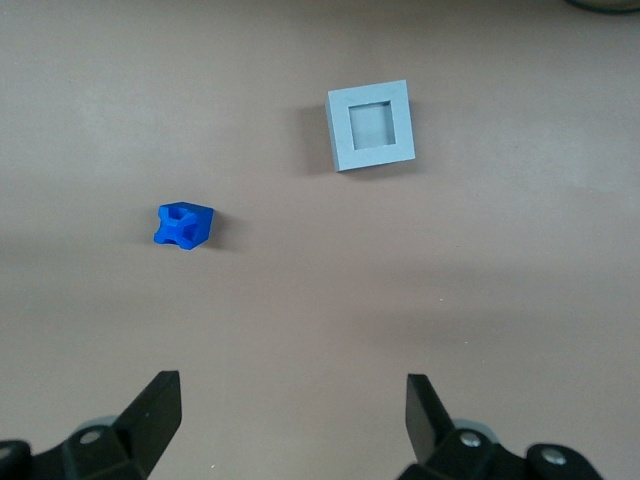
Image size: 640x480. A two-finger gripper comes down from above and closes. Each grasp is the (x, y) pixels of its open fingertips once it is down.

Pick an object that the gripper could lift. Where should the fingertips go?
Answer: [[148, 220], [213, 230]]

